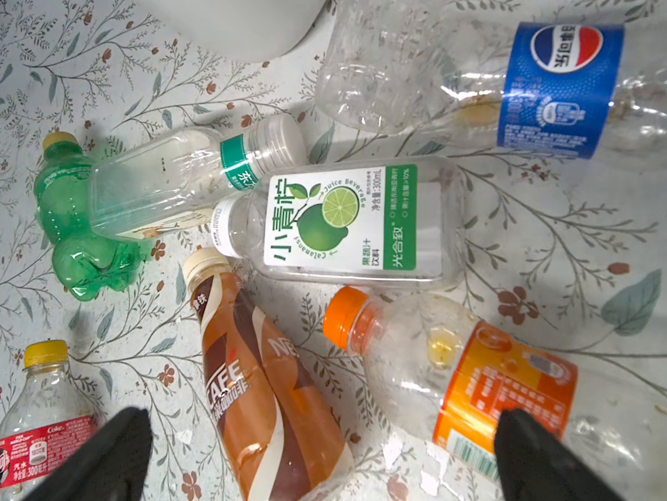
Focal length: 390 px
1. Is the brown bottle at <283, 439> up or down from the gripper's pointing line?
down
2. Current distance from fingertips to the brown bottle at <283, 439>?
11.6 centimetres
